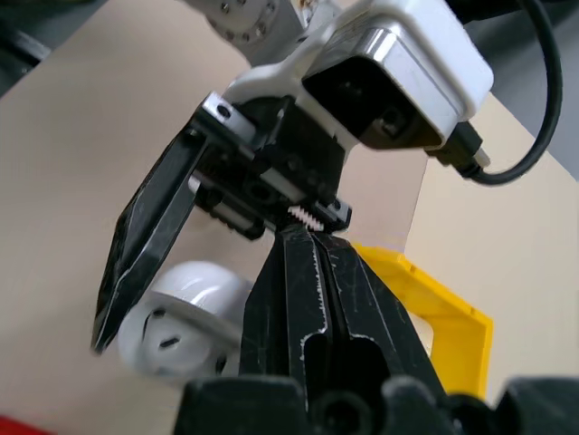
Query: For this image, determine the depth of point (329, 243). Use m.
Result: 0.081 metres
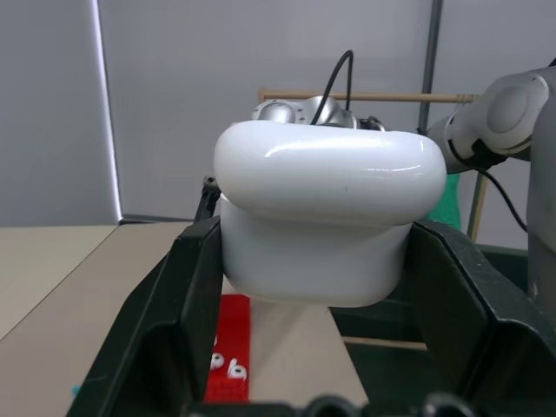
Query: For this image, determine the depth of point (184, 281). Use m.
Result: 0.067 metres
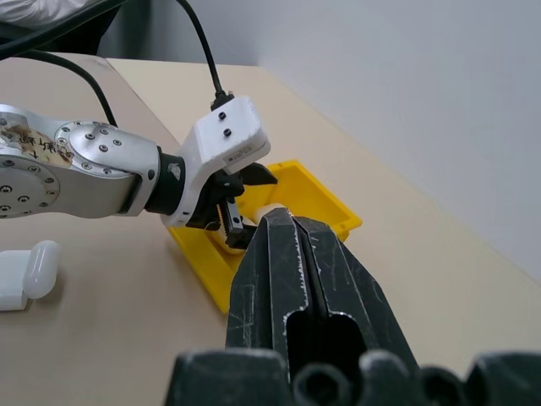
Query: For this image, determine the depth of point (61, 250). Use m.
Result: 0.299 metres
